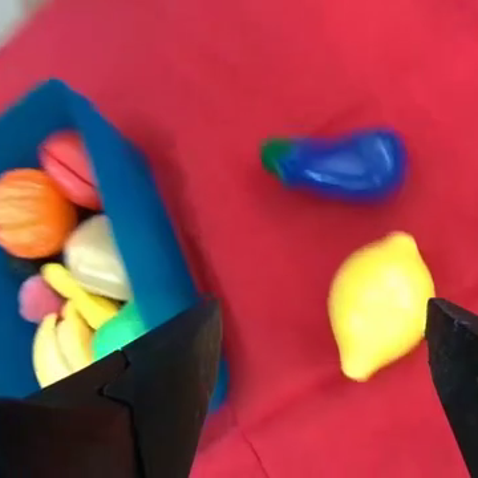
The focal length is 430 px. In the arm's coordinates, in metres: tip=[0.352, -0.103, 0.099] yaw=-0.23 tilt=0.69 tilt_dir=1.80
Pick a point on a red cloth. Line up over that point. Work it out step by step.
Red cloth: pixel (210, 75)
Spot straight below the gripper: (369, 332)
Error right in the picture ≈ -0.093 m
Error up in the picture ≈ 0.156 m
Picture right, in the arm's axes = (cos(yaw), sin(yaw)) = (cos(-0.23), sin(-0.23)) = (0.974, -0.228)
Picture up, in the arm's axes = (-sin(yaw), cos(yaw)) = (0.228, 0.974)
Move = error right × picture right + error up × picture up = -0.093 × (0.974, -0.228) + 0.156 × (0.228, 0.974) = (-0.055, 0.173) m
Target = tip + move = (0.352, -0.103) + (-0.055, 0.173) = (0.297, 0.070) m
Distance to move = √((-0.055)² + 0.173²) = 0.182 m
Lined up already (within 0.02 m)? 0.182 ≥ 0.02, so no
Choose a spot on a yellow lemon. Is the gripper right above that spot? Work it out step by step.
Yellow lemon: pixel (381, 290)
Spot straight below the gripper: (369, 332)
Error right in the picture ≈ 0.006 m
Error up in the picture ≈ 0.016 m
Picture right, in the arm's axes = (cos(yaw), sin(yaw)) = (cos(-0.23), sin(-0.23)) = (0.974, -0.228)
Picture up, in the arm's axes = (-sin(yaw), cos(yaw)) = (0.228, 0.974)
Move = error right × picture right + error up × picture up = 0.006 × (0.974, -0.228) + 0.016 × (0.228, 0.974) = (0.009, 0.014) m
Target = tip + move = (0.352, -0.103) + (0.009, 0.014) = (0.361, -0.089) m
Distance to move = √(0.009² + 0.014²) = 0.017 m
Lined up (within 0.02 m)? 0.017 < 0.02, so yes
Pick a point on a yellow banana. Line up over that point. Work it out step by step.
Yellow banana: pixel (94, 307)
Spot straight below the gripper: (369, 332)
Error right in the picture ≈ -0.149 m
Error up in the picture ≈ 0.017 m
Picture right, in the arm's axes = (cos(yaw), sin(yaw)) = (cos(-0.23), sin(-0.23)) = (0.974, -0.228)
Picture up, in the arm's axes = (-sin(yaw), cos(yaw)) = (0.228, 0.974)
Move = error right × picture right + error up × picture up = -0.149 × (0.974, -0.228) + 0.017 × (0.228, 0.974) = (-0.141, 0.051) m
Target = tip + move = (0.352, -0.103) + (-0.141, 0.051) = (0.211, -0.052) m
Distance to move = √((-0.141)² + 0.051²) = 0.150 m
Lined up already (within 0.02 m)? 0.150 ≥ 0.02, so no
